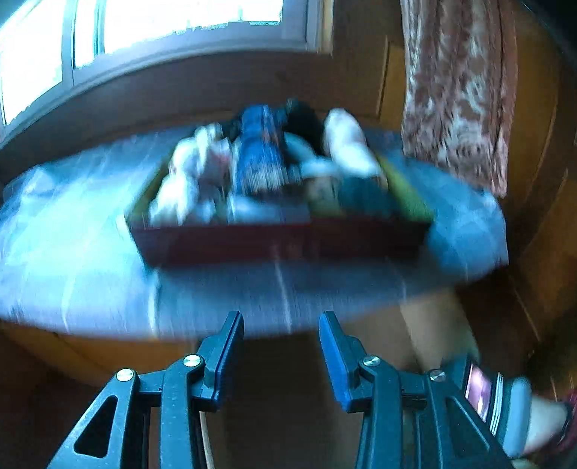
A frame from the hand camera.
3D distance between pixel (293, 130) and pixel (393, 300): 0.266 m
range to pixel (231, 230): 0.162 m
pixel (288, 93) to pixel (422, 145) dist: 0.334 m
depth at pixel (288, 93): 0.481 m
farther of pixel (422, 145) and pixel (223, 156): Pixel (422, 145)
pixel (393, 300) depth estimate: 0.169 m
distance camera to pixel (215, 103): 0.469 m
